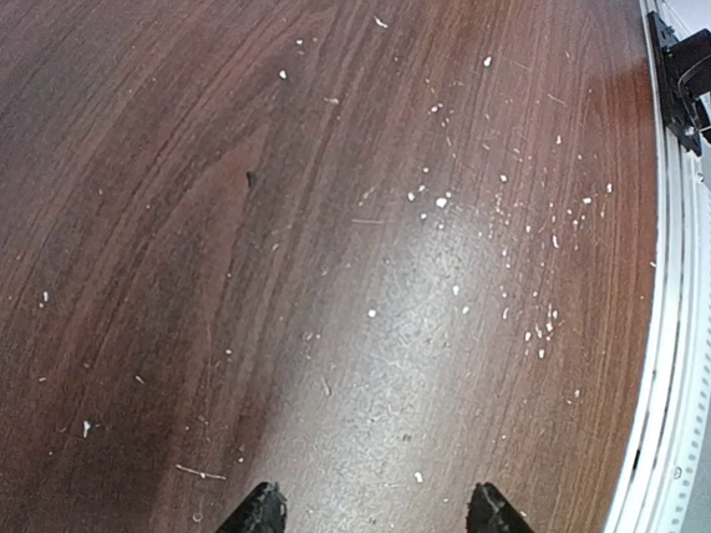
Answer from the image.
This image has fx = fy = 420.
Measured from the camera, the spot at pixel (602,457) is 202mm away.
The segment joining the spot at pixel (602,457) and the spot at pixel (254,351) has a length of 210mm.
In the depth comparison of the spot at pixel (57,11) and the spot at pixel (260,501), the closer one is the spot at pixel (260,501).
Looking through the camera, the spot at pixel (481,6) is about 229mm away.
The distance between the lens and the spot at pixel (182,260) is 141mm.
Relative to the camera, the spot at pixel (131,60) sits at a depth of 145mm.
